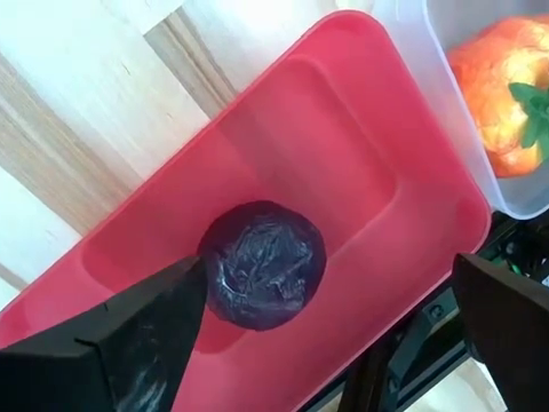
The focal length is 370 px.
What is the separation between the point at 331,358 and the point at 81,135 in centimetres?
16.4

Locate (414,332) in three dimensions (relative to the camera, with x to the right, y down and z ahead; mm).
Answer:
(89, 80, 230)

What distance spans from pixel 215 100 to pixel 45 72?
75mm

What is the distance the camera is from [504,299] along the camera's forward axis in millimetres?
80

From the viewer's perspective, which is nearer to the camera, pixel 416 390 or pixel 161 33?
pixel 161 33

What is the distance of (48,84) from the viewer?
17.3cm

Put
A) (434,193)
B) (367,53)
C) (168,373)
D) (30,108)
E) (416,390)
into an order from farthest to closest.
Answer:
(416,390)
(434,193)
(30,108)
(367,53)
(168,373)

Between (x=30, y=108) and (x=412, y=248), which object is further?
(x=412, y=248)

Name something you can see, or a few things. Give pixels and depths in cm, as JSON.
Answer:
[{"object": "red bin", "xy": [154, 239], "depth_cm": 20.4}]

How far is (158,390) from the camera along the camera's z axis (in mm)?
79

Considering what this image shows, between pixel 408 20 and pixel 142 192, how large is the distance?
0.475 feet

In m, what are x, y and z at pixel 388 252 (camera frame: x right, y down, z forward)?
(0.069, 0.028, 0.220)

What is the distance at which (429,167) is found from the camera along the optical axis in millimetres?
181

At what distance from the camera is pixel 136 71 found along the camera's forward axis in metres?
0.179

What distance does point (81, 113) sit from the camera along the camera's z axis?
0.179 metres

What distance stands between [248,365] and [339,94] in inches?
6.48

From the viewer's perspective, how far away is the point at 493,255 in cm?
23.5

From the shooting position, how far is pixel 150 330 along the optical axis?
7.4 cm
